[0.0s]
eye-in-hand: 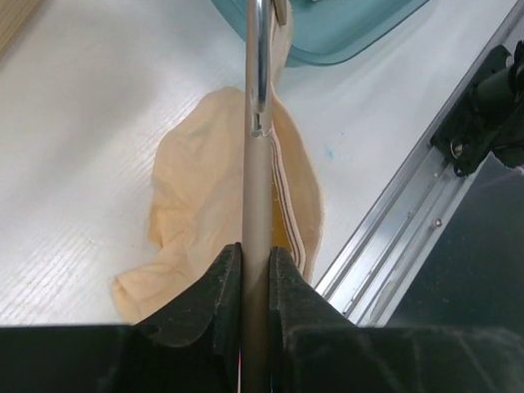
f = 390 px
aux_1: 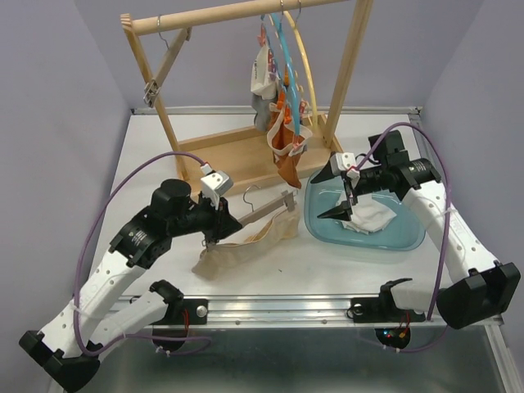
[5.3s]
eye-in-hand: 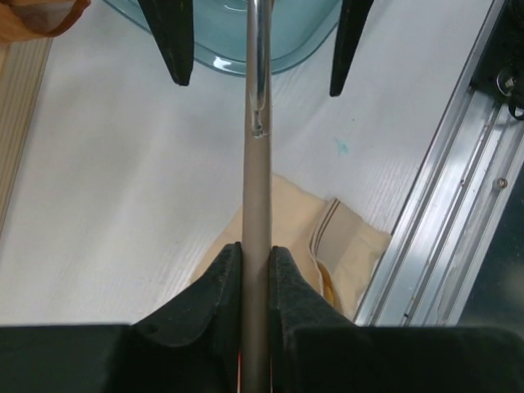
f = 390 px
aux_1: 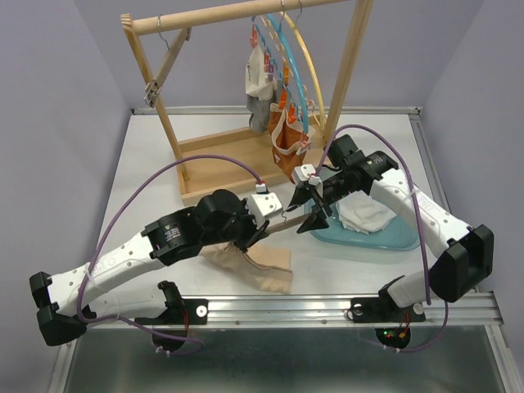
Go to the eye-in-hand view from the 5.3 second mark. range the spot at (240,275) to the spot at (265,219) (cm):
2.3
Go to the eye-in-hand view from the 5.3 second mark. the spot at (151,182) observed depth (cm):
38.3
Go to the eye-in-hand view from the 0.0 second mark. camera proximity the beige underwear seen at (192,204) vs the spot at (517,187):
beige underwear seen at (192,204)
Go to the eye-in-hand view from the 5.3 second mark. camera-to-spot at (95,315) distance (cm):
36.5
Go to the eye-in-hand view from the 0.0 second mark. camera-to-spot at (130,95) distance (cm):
37.5
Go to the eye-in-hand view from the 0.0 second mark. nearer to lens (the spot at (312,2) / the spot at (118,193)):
spot at (118,193)
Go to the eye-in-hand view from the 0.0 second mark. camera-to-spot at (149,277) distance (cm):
34.9
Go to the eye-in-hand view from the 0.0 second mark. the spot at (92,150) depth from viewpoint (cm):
35.6
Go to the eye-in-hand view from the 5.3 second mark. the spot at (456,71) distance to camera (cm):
39.2
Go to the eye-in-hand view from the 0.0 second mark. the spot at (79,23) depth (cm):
37.3
